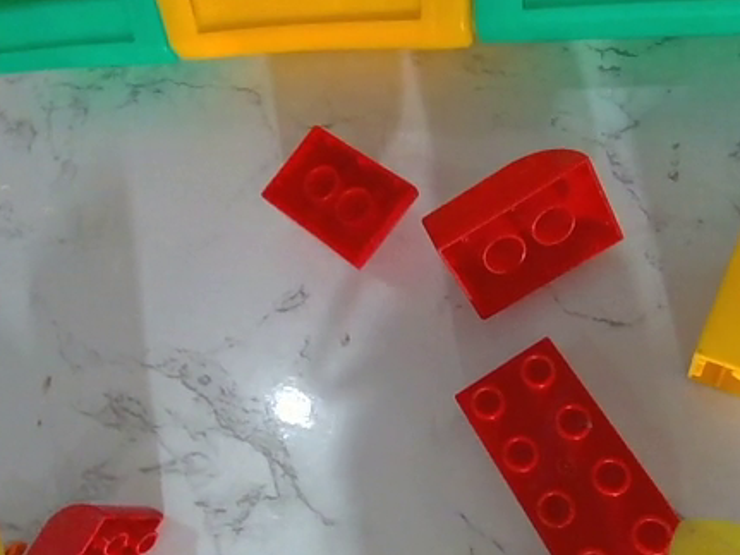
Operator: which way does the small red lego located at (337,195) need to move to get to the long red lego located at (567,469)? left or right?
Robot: right
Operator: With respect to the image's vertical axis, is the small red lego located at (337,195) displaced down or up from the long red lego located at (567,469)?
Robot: up
